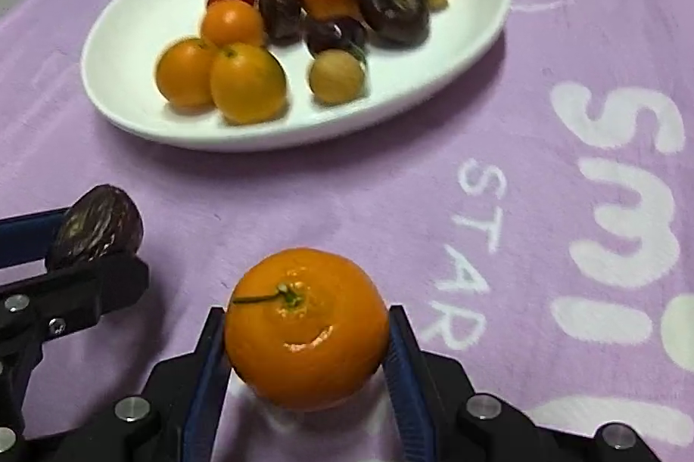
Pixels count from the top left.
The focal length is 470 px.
<question>When adding a border on one side to centre the dark wrinkled fruit seen at (104, 222), which side is left without a border, right or left?</question>
<answer>right</answer>
<question>Which half of the picture would contain the dark wrinkled fruit seen at (104, 222), left or right, after a flip that keeps the top and bottom edges where they are?</question>
<answer>right</answer>
<question>Towing the dark wrinkled fruit seen at (104, 222) and the tangerine seen at (306, 321) away from the lens together, is the dark wrinkled fruit seen at (104, 222) the trailing one?</question>
<answer>no</answer>
<question>If this photo were rotated a quarter turn anticlockwise, which part would the white plate seen at (158, 10) end up in, top or bottom?</question>
<answer>bottom</answer>
